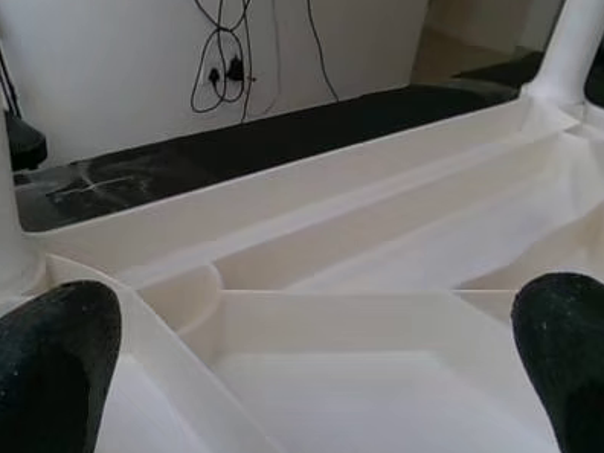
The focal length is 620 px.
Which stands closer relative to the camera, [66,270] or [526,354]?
[526,354]

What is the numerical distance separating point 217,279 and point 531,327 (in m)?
0.152

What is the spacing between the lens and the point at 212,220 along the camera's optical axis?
257mm

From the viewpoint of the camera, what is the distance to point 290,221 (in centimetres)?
27.7

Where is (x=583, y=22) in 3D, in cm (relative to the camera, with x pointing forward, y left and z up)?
(43.3, -19.4, 14.1)

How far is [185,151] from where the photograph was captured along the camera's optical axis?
39.3cm

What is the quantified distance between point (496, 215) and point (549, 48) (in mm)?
186

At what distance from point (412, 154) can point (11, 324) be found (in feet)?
0.986

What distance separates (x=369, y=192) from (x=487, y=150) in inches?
4.57

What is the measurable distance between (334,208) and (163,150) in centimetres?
15.0

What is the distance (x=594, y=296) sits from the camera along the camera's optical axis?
0.091 meters

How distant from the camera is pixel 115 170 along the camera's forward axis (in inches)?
14.14

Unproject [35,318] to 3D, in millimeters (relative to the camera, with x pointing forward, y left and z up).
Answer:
(76, 34, -12)

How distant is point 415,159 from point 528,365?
10.43 inches

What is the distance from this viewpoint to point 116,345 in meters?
0.099

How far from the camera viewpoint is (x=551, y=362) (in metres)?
0.091

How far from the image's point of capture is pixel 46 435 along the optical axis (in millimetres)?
72

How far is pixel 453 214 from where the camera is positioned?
0.338 meters

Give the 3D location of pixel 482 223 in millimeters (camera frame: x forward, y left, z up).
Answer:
(333, -95, 1)
